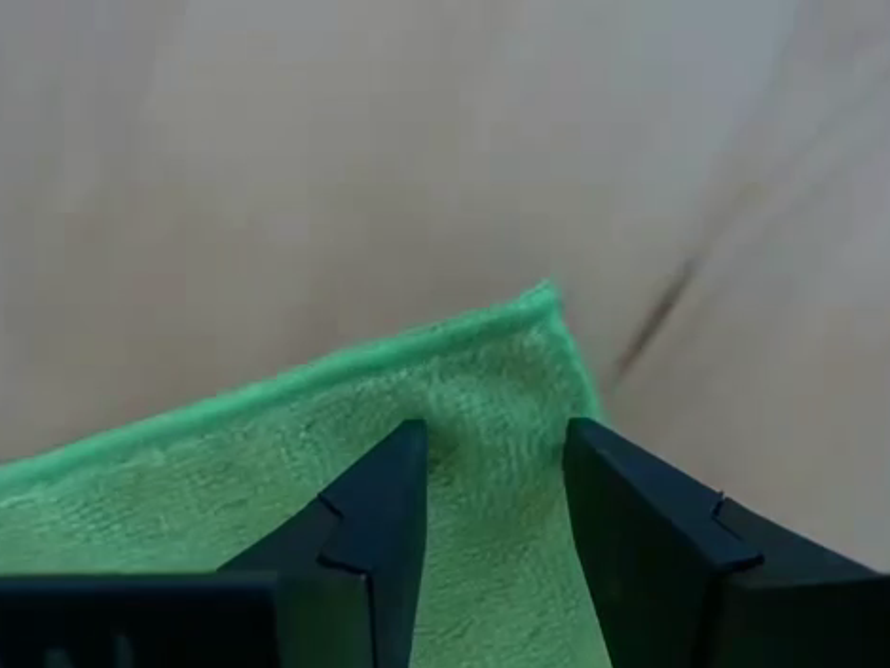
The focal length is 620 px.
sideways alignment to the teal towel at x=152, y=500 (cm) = 6.0 left
